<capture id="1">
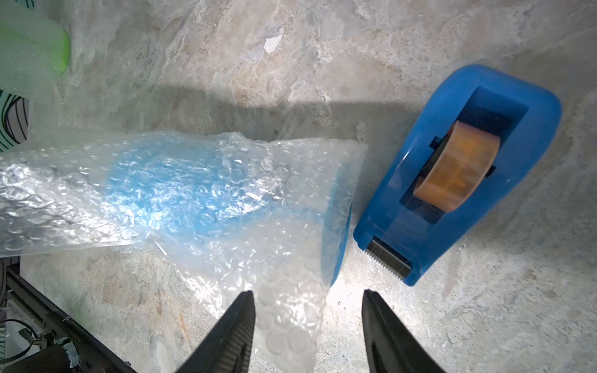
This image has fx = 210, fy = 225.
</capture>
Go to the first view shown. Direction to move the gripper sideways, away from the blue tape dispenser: left.
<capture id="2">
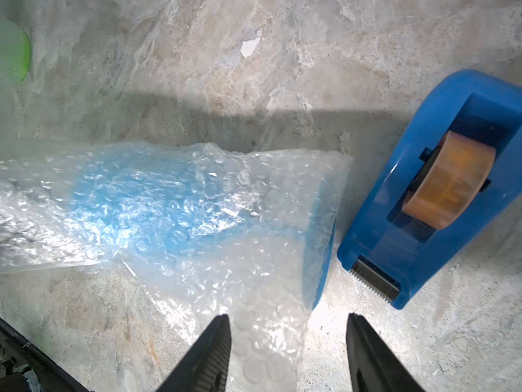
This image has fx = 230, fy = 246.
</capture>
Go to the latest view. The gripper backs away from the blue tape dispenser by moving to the left.
